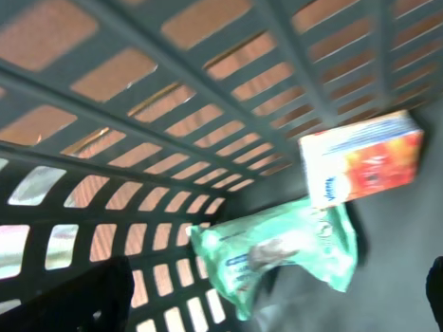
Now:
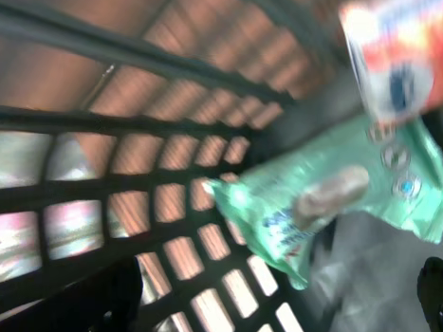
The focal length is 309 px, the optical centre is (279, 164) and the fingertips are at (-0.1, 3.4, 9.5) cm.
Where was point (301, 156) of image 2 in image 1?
[260, 218]
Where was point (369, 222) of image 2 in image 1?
[301, 275]
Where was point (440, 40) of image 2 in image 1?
[355, 166]
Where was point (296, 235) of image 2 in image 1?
[248, 274]
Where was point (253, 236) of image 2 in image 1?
[215, 272]
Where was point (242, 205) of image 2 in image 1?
[211, 247]
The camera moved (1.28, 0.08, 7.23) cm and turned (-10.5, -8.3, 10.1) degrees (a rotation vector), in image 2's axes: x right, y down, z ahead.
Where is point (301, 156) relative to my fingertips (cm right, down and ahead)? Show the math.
Same point in image 1: (260, 218)
Lens distortion: small
Corrected for the turn = (260, 218) rotated by (10.5, 8.3, -10.1) degrees = (309, 160)
Shift in x = 309 − 301 = 8 px, too small to triangulate
Estimated depth ≈ 16.5 cm
Right of the camera = (x − centre x) × depth ÷ focal length = (301 − 279) × 16.5 ÷ 309 = 1.2 cm
Down from the camera = (y − centre y) × depth ÷ focal length = (156 − 164) × 16.5 ÷ 309 = -0.4 cm
Offset = (right, down, depth) − fingertips = (1.2, -0.4, 16.5) − (-0.1, 3.4, 9.5) = (1.3, -3.8, 7.0) cm
Between the fingers? no
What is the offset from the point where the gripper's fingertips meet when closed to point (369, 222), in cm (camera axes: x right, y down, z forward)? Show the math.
Same point in image 1: (301, 275)
Lens distortion: small
Corrected for the turn = (301, 275) rotated by (10.5, 8.3, -10.1) degrees = (359, 207)
Shift in y = 207 − 222 = -15 px
Pixels from centre = 207 − 164 = 43 px
Depth = (focal length × move down − pixels from centre × move ahead) ÷ shift = (309 × 0.08 − 43 × 7.23) ÷ (-15) = (24.72 − 310.89) ÷ (-15) = -286.17 ÷ (-15) = 19.1 cm
Right of the camera = (x − centre x) × depth ÷ focal length = (369 − 279) × 19.1 ÷ 309 = 5.6 cm
Down from the camera = (y − centre y) × depth ÷ focal length = (222 − 164) × 19.1 ÷ 309 = 3.6 cm
Offset = (right, down, depth) − fingertips = (5.6, 3.6, 19.1) − (-0.1, 3.4, 9.5) = (5.7, 0.2, 9.6) cm
Between the fingers? no
